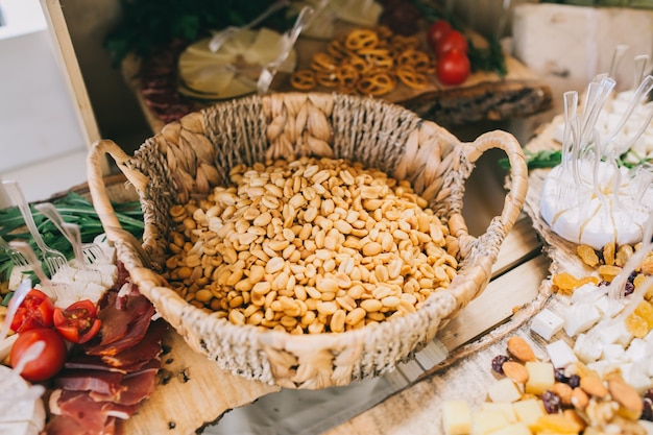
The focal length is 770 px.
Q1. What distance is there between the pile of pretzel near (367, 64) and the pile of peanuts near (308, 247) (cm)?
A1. approx. 29.0 cm

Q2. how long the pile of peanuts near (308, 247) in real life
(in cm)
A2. approx. 19.8 cm

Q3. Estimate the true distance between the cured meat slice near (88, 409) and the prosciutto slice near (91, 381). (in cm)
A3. approx. 1.8 cm

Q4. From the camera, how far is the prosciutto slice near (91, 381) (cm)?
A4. approx. 51.5 cm

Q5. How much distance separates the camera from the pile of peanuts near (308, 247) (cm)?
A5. approx. 55.4 cm

